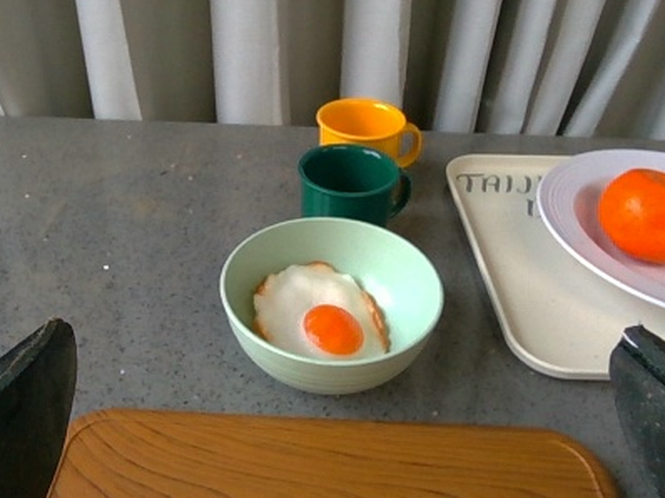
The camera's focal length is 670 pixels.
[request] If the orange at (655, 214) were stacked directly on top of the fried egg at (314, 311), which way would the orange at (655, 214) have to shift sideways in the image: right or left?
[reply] Left.
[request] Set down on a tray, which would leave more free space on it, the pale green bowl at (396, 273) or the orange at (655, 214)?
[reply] The orange.
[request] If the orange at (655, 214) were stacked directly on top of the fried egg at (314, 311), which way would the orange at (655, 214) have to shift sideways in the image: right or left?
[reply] Left.
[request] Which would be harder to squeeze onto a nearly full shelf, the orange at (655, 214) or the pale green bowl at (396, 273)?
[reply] The pale green bowl.
